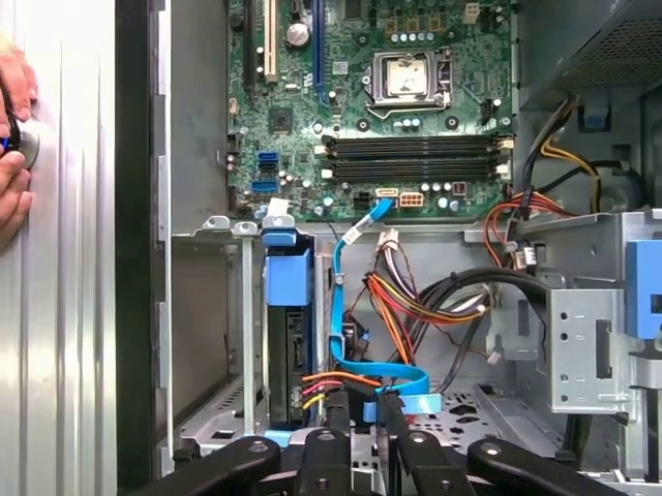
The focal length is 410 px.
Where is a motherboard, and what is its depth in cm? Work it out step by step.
Location: (364, 102)
Endpoints: (229, 110), (511, 110)
Apparent size = 511 - 229 = 282 px
Actual size ≈ 24.5 cm
Distance from the camera = focal length · actual size / apparent size = 410 · 24.5 / 282 = 35.6 cm
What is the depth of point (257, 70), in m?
0.36
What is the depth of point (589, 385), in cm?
19.9
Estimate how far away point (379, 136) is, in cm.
35.5
